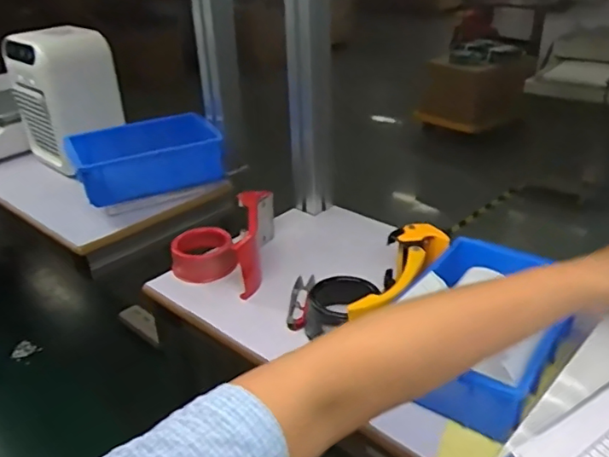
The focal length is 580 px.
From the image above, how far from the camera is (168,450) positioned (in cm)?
30.9

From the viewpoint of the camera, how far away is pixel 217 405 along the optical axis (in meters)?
0.333

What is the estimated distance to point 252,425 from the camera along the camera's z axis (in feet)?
1.070

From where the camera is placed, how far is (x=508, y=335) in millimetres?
395

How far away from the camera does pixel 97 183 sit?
29.02 inches

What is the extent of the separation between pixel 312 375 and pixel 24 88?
0.739 meters

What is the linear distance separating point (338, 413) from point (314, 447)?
0.025m

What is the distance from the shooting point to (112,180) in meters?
0.742

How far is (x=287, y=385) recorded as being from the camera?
35.7 cm

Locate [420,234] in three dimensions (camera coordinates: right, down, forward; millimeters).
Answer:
(122, 6, 609)

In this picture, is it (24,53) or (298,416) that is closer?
(298,416)

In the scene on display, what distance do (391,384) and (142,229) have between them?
1.623 ft

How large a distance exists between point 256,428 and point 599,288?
0.810ft

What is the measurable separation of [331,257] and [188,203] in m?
0.259

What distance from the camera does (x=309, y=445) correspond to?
361 mm

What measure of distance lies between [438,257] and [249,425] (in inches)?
12.44

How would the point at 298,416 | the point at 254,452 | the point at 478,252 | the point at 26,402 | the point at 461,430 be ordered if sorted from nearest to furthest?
the point at 254,452, the point at 298,416, the point at 461,430, the point at 478,252, the point at 26,402

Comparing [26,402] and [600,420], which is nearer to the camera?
[600,420]

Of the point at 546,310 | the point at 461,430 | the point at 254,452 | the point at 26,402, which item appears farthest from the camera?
the point at 26,402

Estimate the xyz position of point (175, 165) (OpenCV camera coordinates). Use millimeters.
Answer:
(-171, -83, 768)

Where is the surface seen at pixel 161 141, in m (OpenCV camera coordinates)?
(-0.188, -0.114, 0.764)

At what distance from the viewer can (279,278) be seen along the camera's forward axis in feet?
2.155

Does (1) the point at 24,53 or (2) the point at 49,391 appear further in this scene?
(2) the point at 49,391
